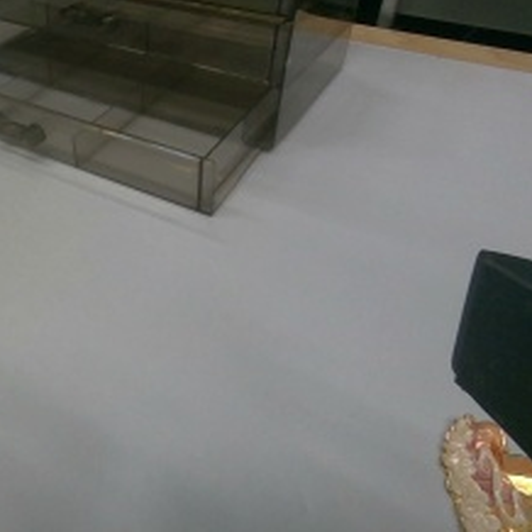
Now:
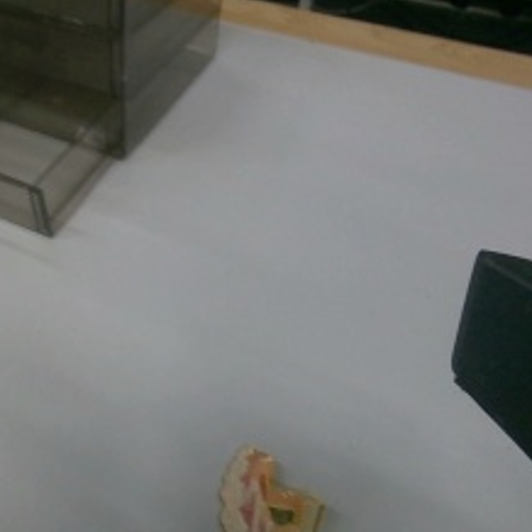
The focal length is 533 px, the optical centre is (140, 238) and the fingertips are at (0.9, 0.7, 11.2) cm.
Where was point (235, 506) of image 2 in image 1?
[465, 473]
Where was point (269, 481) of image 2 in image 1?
[503, 451]
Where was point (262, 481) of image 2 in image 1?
[494, 450]
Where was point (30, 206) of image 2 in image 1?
[197, 179]
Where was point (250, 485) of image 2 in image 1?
[480, 453]
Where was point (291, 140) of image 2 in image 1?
[439, 140]
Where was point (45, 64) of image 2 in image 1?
[198, 55]
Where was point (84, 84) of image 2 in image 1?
[236, 74]
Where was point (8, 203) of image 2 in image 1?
[162, 184]
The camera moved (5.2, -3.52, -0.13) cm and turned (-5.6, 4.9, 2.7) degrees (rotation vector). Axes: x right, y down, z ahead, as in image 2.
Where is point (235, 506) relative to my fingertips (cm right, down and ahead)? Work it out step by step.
Match in image 1: (465, 473)
Lens distortion: small
With the camera's turn undone = (465, 473) rotated by (5.6, -4.9, -2.7) degrees = (404, 391)
Disparity in x = 404 - 235 = 169 px
Pixels from centre = 404 - 140 = 264 px
Depth = (focal length × move right - pixels from centre × move ahead) / disparity = (533 × 5.2 - 264 × (-0.13)) / 169 = (2771.6 - (-34.32)) / 169 = 2805.92 / 169 = 16.6 cm
Right of the camera = (x - centre x) × depth / focal length = (235 - 140) × 16.6 / 533 = 3.0 cm
Down from the camera = (y - centre y) × depth / focal length = (506 - 238) × 16.6 / 533 = 8.3 cm
From the fingertips = (right, down, depth) - fingertips = (3.0, 8.3, 16.6) - (0.9, 0.7, 11.2) = (2.1, 7.6, 5.4) cm
Is that point where the fingertips would close? no
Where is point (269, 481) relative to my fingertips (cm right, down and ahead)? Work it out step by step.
Match in image 1: (503, 451)
Lens distortion: small
With the camera's turn undone = (503, 451) rotated by (5.6, -4.9, -2.7) degrees = (438, 369)
Disparity in x = 438 - 269 = 169 px
Pixels from centre = 438 - 140 = 298 px
Depth = (focal length × move right - pixels from centre × move ahead) / disparity = (533 × 5.2 - 298 × (-0.13)) / 169 = (2771.6 - (-38.74)) / 169 = 2810.34 / 169 = 16.6 cm
Right of the camera = (x - centre x) × depth / focal length = (269 - 140) × 16.6 / 533 = 4.0 cm
Down from the camera = (y - centre y) × depth / focal length = (481 - 238) × 16.6 / 533 = 7.6 cm
From the fingertips = (right, down, depth) - fingertips = (4.0, 7.6, 16.6) - (0.9, 0.7, 11.2) = (3.1, 6.9, 5.4) cm
Is that point where the fingertips would close? no
